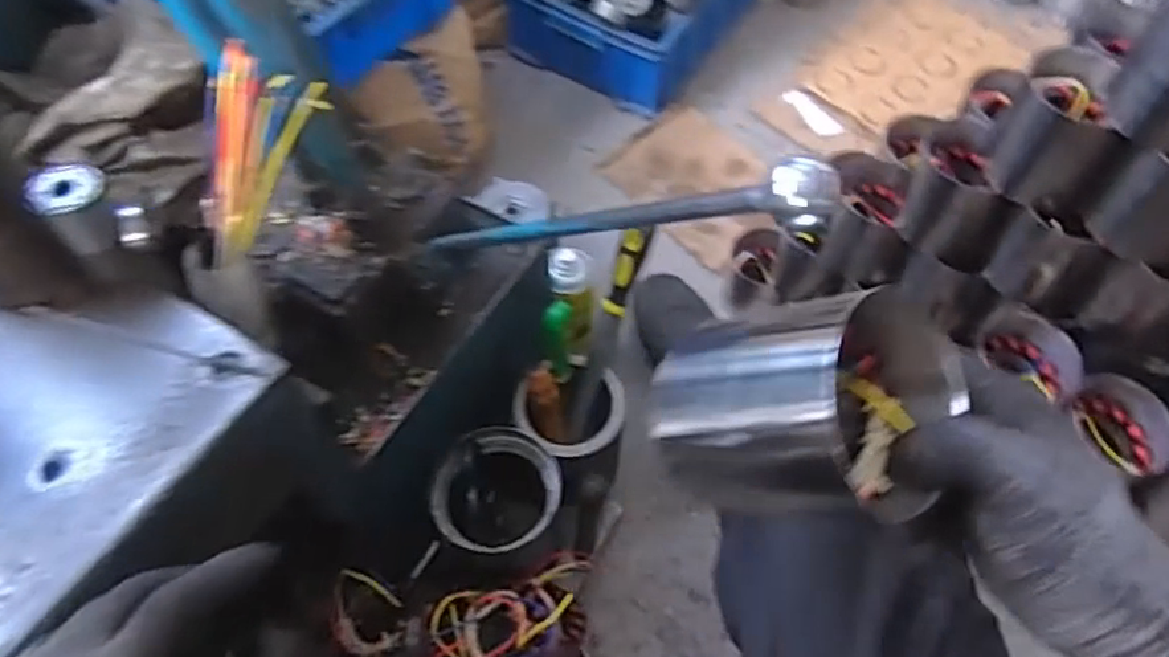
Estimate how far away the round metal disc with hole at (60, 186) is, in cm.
49.1
